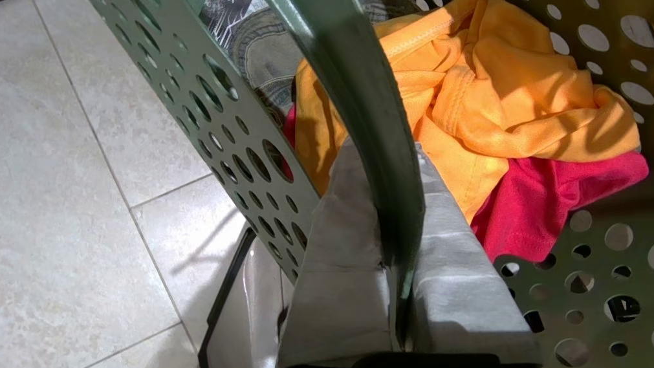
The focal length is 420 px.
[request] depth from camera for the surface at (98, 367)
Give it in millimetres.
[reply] about 758 millimetres
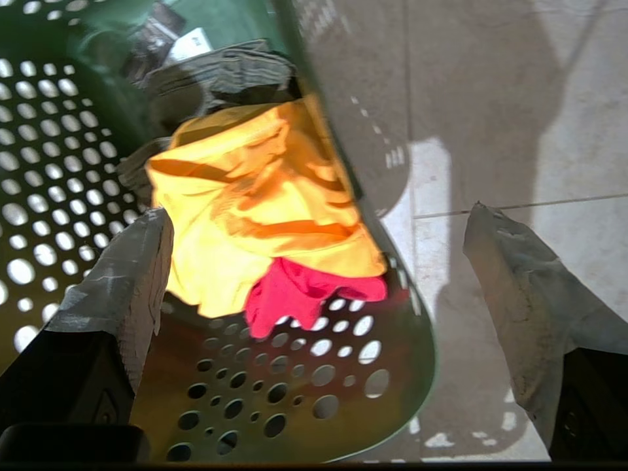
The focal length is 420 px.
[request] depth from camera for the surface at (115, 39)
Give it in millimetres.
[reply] about 431 millimetres
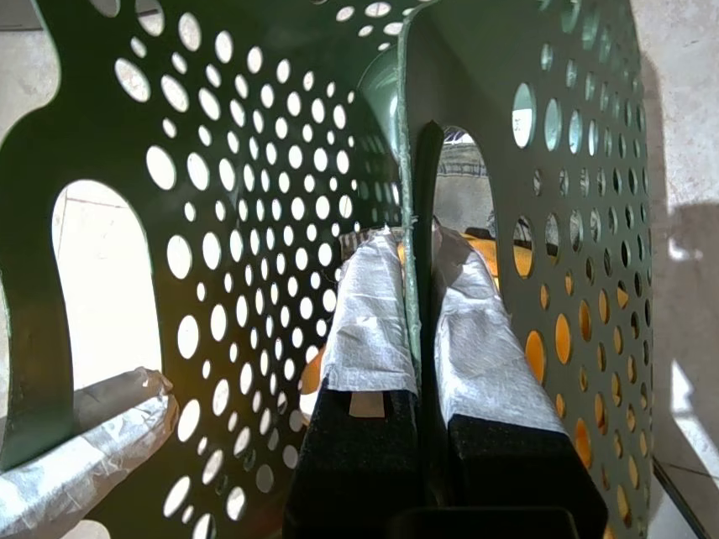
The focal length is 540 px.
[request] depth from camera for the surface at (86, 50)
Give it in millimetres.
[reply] about 173 millimetres
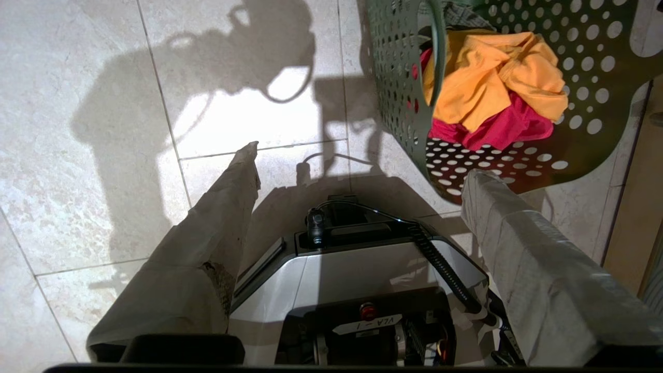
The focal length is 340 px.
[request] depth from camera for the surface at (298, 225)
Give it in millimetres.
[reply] about 781 millimetres
